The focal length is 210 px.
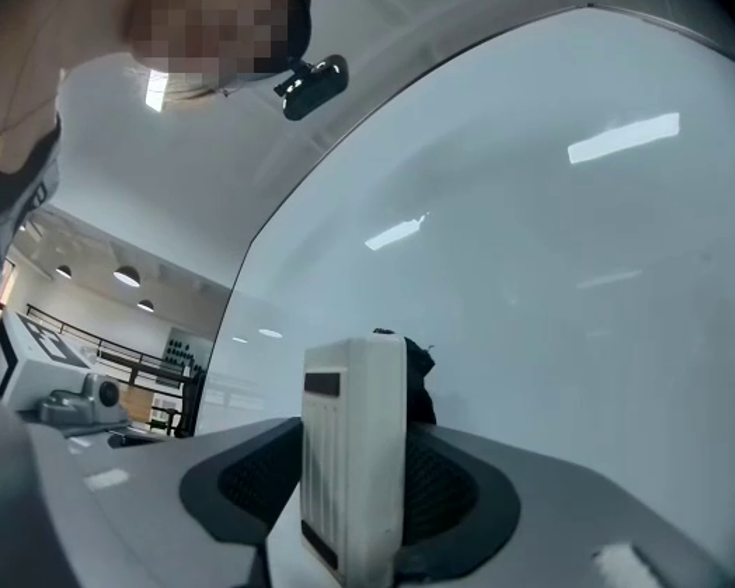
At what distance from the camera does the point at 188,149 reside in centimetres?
184.5

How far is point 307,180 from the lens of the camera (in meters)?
0.521

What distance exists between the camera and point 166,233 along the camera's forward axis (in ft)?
6.321

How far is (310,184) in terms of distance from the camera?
1.607 feet

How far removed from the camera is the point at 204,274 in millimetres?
2248

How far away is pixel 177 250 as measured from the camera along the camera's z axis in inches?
79.42

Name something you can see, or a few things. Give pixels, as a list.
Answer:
- white eraser [355, 452]

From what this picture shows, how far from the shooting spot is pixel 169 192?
1.947 m

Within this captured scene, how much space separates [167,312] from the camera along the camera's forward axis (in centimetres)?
470.9
